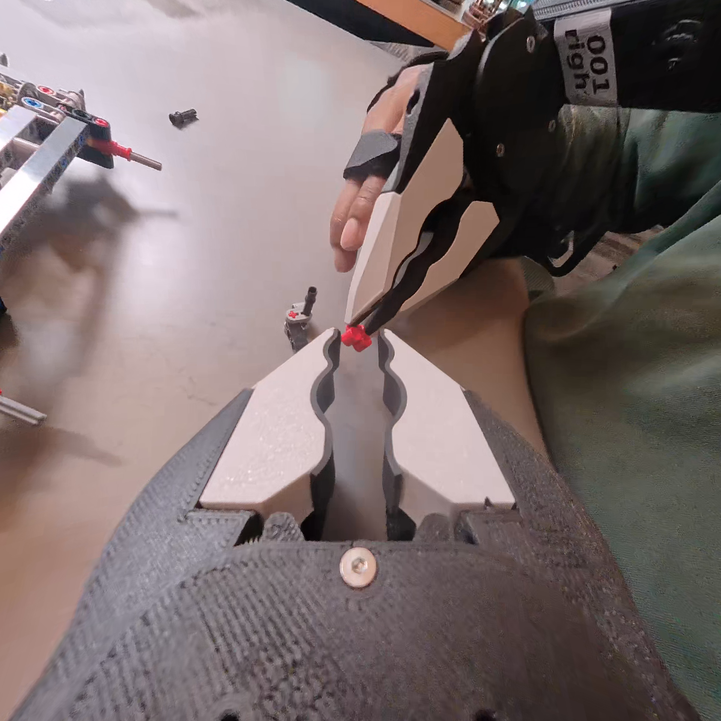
How much farther than pixel 438,448 is pixel 183,10 from the camera? I need it in inches. Return JSON.
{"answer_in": 9.8}
distance from camera to pixel 692,138? I need it in inches. Return JSON.
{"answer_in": 8.9}
Pixel 75,403 to pixel 692,138, how far? I need it in inches. Return JSON.
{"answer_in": 16.7}
